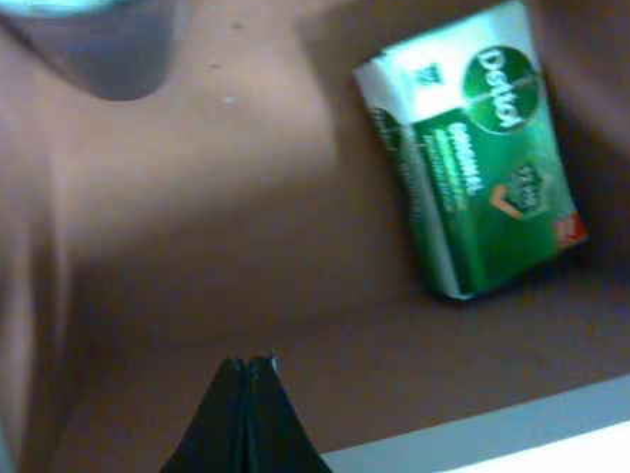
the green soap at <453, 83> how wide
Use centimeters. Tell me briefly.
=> The breadth of the green soap at <453, 83> is about 5.4 cm.
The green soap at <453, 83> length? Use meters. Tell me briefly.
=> The object referred to as the green soap at <453, 83> is roughly 0.090 m long.
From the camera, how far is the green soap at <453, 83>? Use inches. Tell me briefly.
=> From the lens, the green soap at <453, 83> is about 6.0 in away.
